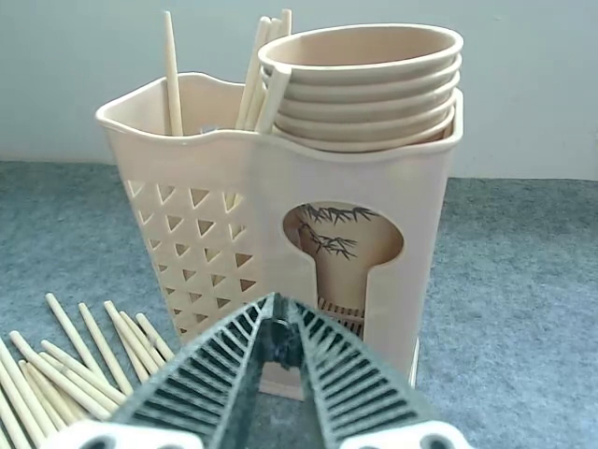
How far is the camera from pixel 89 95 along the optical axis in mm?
478

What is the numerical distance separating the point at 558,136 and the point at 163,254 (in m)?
0.396

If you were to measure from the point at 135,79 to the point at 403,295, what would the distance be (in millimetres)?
405

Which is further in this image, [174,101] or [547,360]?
[547,360]

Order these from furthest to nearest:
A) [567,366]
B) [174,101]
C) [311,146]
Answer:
[567,366] > [174,101] > [311,146]

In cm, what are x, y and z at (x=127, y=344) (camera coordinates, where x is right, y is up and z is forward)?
(-11.7, -7.7, 27.3)

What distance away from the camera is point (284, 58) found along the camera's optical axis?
17.7cm

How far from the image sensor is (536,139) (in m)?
0.424

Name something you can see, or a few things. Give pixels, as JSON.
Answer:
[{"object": "keyhole-shaped window", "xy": [341, 253]}]

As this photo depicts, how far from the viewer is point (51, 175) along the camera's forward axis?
0.496 metres

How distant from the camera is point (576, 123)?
0.410 m

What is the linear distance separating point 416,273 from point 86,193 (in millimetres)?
405

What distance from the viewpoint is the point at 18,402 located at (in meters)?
0.236

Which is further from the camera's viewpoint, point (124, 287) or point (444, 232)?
point (444, 232)

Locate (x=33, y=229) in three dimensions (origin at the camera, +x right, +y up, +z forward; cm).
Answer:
(-26.1, -0.4, 39.9)

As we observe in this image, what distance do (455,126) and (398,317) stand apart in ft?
0.285

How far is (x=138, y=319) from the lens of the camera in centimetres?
29.1

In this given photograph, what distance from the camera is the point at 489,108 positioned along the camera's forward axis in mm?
415
